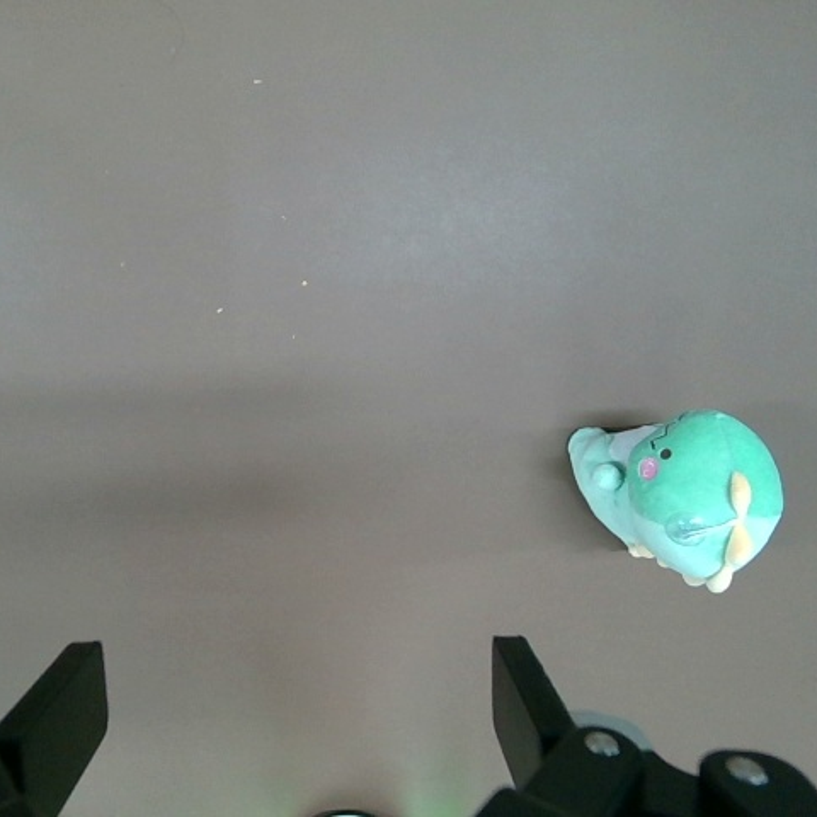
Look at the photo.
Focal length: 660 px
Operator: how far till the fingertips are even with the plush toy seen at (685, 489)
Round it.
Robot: That'd be 0.29 metres.
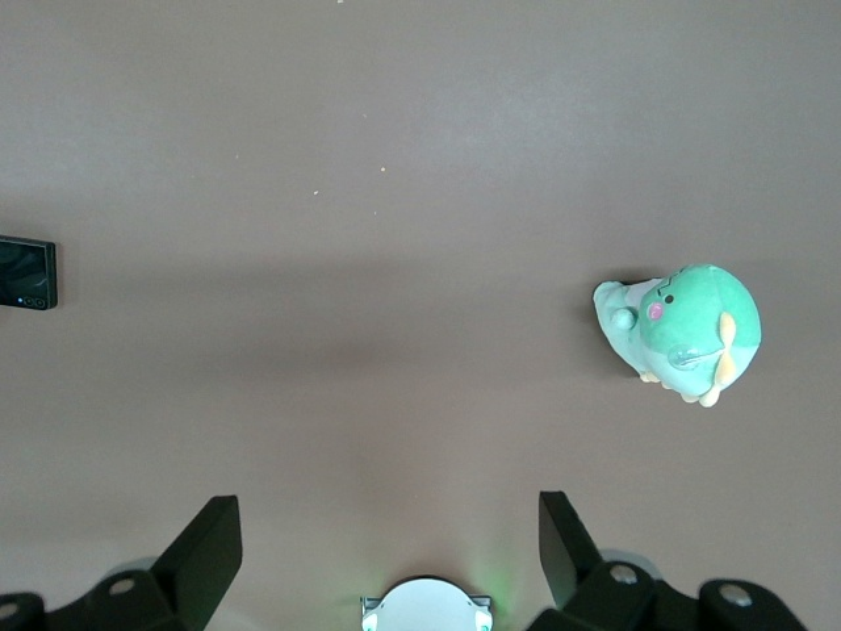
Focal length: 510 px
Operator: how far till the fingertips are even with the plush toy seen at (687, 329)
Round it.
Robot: That'd be 0.29 metres.
